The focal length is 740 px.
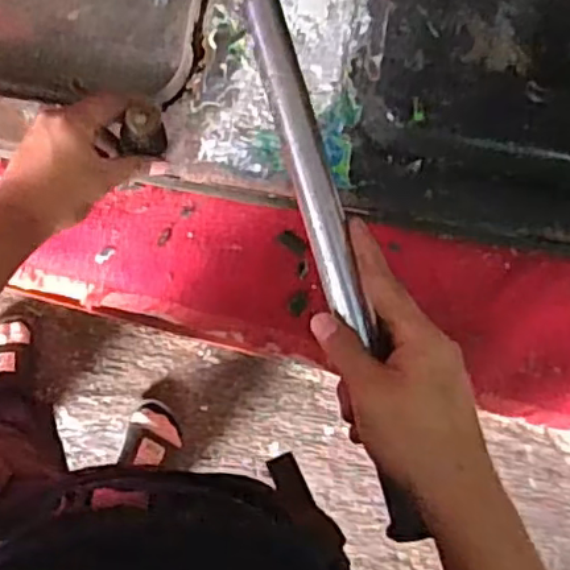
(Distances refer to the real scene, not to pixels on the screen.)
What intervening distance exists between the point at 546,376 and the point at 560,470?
2.527 ft

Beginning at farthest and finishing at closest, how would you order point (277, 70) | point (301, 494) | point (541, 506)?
point (541, 506) > point (301, 494) > point (277, 70)

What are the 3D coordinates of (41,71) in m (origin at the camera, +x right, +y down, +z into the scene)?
(-0.224, -0.196, 0.638)

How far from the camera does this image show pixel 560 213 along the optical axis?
2.287 feet

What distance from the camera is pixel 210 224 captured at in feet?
2.298

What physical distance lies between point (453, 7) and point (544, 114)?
0.413ft

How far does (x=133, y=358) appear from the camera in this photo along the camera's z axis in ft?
4.412

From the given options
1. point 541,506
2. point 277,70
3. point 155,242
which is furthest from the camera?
point 541,506

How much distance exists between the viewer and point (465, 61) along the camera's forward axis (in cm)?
69.2

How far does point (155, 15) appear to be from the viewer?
65.5cm

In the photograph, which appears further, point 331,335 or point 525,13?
point 525,13

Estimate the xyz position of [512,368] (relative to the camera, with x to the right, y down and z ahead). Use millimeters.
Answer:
(201, 71, 746)

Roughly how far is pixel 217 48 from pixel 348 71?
0.123 meters

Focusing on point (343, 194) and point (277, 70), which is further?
point (343, 194)

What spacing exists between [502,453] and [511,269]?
794mm

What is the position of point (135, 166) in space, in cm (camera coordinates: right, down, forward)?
(-10.7, -8.4, 51.1)

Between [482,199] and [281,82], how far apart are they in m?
0.290

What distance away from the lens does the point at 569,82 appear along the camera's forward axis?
0.703m

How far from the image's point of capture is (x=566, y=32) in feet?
2.317

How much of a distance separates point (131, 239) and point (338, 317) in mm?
289

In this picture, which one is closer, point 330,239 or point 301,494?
point 330,239

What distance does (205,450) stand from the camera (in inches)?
53.32

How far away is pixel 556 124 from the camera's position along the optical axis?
0.703 metres
